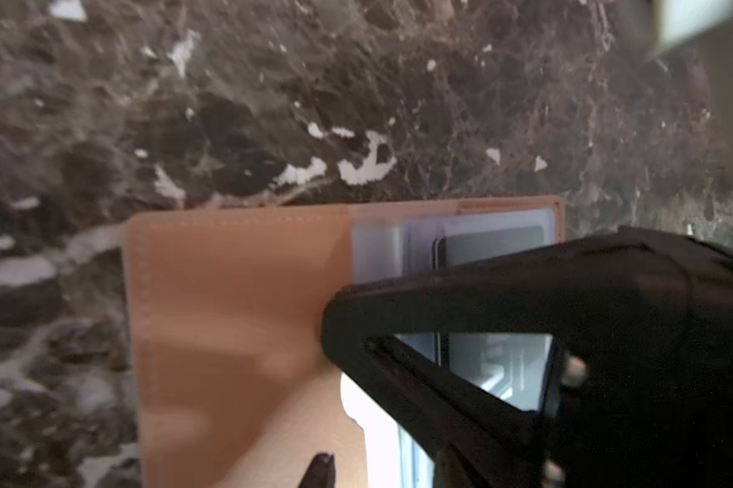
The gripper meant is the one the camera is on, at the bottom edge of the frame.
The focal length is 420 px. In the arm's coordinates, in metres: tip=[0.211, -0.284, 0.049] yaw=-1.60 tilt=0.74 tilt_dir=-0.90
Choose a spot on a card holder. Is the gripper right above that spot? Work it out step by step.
Card holder: at (234, 341)
Spot straight below the gripper: (316, 419)
Gap right in the image ≈ -0.023 m
Gap up in the image ≈ 0.024 m
Image right, in the arm's axes = (cos(yaw), sin(yaw)) = (cos(-1.60), sin(-1.60)) = (-0.029, -1.000)
Image up, in the arm's axes = (-sin(yaw), cos(yaw)) = (1.000, -0.029)
Move = gap right × image right + gap up × image up = -0.023 × (-0.029, -1.000) + 0.024 × (1.000, -0.029) = (0.025, 0.022) m
New position = tip + move = (0.211, -0.284) + (0.025, 0.022) = (0.236, -0.262) m
Distance to move = √(0.025² + 0.022²) = 0.033 m
Lined up (within 0.02 m)? 0.033 ≥ 0.02, so no
